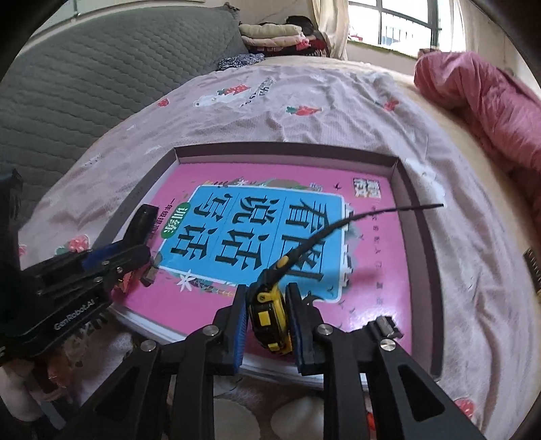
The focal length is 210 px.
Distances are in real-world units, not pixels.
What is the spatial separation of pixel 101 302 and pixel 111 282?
0.080 feet

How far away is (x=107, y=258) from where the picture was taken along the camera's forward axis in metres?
0.126

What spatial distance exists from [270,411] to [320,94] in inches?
22.72

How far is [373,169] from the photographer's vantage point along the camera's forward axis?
0.217m

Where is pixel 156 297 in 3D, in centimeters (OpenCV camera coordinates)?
(-9.6, 5.2, 15.5)

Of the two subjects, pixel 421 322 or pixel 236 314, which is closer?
pixel 236 314

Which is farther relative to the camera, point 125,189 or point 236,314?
point 125,189

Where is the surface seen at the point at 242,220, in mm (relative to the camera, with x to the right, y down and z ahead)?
(-24, -16, 195)

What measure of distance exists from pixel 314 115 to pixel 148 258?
0.363 meters

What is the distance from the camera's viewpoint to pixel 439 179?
0.227 meters

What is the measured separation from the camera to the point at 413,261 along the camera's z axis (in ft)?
0.465

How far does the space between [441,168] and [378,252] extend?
0.761ft

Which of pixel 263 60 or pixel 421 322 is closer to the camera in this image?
pixel 421 322

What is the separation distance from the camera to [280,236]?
7.09 inches

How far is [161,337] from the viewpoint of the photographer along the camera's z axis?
12.6cm

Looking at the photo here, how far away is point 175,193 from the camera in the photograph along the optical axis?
23.7cm

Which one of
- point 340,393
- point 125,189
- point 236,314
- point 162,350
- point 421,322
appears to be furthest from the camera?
point 125,189

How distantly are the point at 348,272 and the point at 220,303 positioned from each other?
101mm

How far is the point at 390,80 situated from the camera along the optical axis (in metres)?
0.436

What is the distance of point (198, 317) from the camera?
143mm

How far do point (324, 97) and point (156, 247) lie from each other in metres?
0.469

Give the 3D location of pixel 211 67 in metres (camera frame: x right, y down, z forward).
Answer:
(-0.340, -1.014, 0.897)

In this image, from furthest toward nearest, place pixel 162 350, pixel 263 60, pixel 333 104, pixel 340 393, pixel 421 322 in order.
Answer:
pixel 263 60 → pixel 333 104 → pixel 421 322 → pixel 162 350 → pixel 340 393
